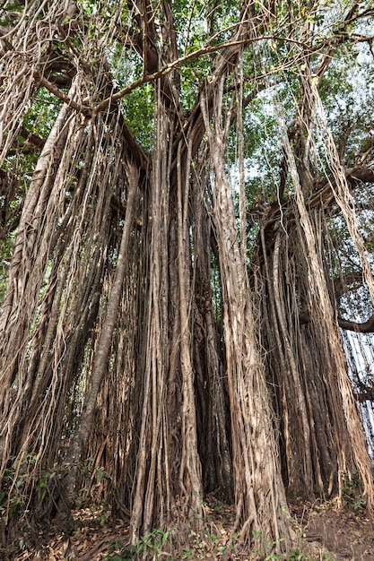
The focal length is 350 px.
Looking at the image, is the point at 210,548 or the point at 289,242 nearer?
the point at 210,548

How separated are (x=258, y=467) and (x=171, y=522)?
56 centimetres

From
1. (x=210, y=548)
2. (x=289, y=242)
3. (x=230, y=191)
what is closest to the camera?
(x=210, y=548)

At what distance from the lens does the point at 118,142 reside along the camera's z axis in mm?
3092

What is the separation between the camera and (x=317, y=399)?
12.3 ft

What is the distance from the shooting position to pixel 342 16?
7.88 feet

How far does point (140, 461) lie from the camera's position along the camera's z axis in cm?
202

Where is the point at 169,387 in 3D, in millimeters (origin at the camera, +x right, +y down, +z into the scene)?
(-120, 716, 2340)

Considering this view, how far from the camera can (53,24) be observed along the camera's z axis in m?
1.88

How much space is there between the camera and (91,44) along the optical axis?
2084 millimetres

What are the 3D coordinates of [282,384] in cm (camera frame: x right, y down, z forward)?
(97, 106, 359)

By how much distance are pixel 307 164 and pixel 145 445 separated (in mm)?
2757

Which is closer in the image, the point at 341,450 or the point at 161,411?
the point at 161,411

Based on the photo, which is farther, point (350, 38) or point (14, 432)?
point (350, 38)

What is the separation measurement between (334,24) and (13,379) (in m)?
2.92

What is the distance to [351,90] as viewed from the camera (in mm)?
4047

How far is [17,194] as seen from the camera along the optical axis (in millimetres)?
3457

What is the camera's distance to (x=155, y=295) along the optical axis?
2447 mm

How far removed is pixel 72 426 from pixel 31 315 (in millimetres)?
1296

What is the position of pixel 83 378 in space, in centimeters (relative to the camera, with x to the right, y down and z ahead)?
(-90, 86, 307)

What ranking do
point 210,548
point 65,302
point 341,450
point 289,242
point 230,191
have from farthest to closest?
1. point 289,242
2. point 341,450
3. point 230,191
4. point 65,302
5. point 210,548

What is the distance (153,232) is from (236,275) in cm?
78

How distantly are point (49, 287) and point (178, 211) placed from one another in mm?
1217
